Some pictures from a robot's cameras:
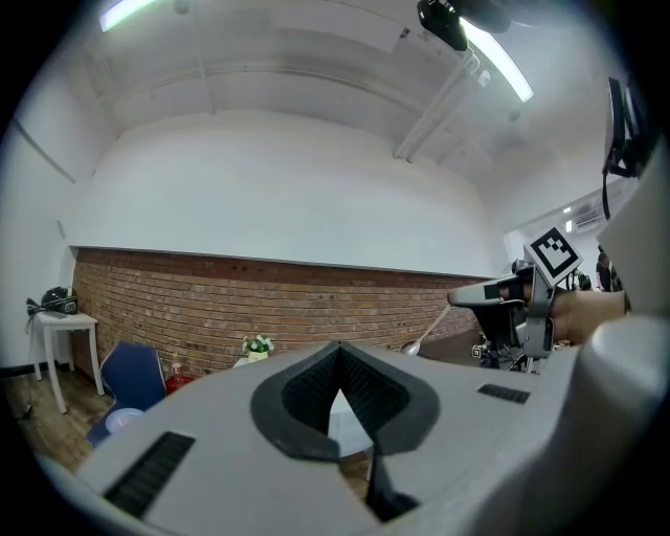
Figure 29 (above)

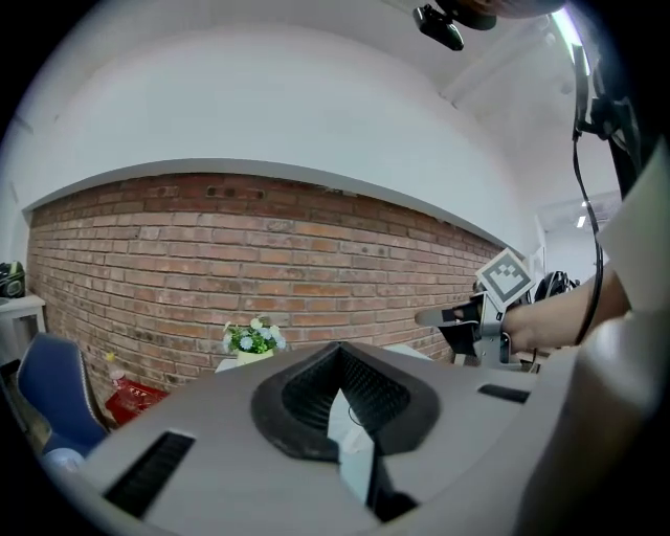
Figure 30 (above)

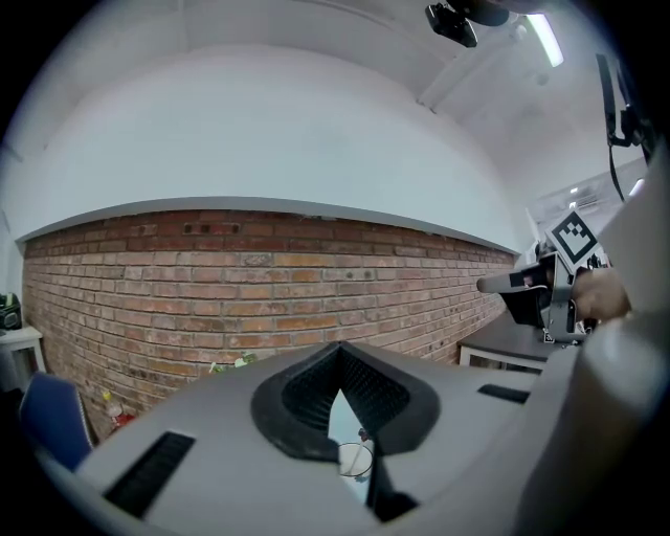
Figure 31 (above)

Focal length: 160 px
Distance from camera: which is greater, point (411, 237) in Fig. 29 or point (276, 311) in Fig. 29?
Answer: point (411, 237) in Fig. 29
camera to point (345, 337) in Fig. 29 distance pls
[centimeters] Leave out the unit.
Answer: 111.5
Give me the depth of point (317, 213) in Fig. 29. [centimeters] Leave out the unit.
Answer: 109.8
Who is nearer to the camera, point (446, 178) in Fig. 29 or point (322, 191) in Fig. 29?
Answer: point (322, 191) in Fig. 29
